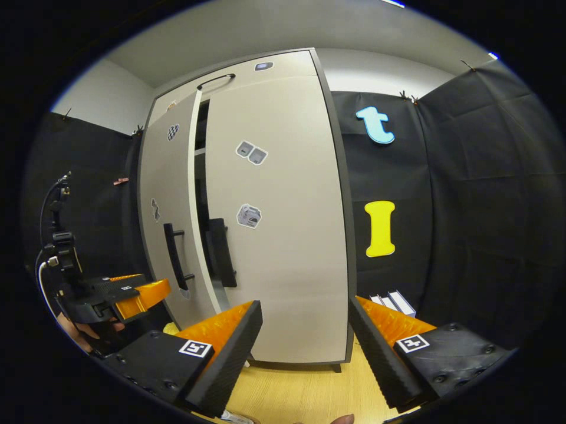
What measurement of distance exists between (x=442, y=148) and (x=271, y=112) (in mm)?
950

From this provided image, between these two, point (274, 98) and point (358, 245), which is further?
point (358, 245)

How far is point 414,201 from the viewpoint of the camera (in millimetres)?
850

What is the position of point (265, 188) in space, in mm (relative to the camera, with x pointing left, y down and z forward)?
(31, -46, 327)

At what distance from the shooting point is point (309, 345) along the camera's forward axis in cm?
33.2

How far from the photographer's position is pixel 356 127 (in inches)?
34.89

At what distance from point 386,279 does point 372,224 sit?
38.3cm

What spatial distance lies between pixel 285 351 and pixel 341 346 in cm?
13.9

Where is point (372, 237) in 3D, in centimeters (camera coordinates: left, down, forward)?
(-47.0, 14.9, 90.5)

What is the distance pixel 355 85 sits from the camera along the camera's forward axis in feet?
3.090

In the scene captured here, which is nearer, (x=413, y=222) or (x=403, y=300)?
(x=403, y=300)

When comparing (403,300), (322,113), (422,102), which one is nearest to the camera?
(322,113)

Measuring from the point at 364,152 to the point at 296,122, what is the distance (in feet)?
2.357

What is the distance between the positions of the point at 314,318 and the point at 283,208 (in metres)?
0.260

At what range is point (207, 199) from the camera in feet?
1.118

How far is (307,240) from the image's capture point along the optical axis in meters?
0.321

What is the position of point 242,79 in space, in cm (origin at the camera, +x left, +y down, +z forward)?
(11.5, -38.6, 36.4)

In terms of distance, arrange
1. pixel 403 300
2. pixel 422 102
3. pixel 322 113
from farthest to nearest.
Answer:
pixel 422 102, pixel 403 300, pixel 322 113

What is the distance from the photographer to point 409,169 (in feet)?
2.784

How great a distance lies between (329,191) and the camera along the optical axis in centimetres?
31.5

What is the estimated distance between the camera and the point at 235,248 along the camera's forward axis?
1.104 ft

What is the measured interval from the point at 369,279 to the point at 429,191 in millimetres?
664

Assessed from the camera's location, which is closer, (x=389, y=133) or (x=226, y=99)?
(x=226, y=99)
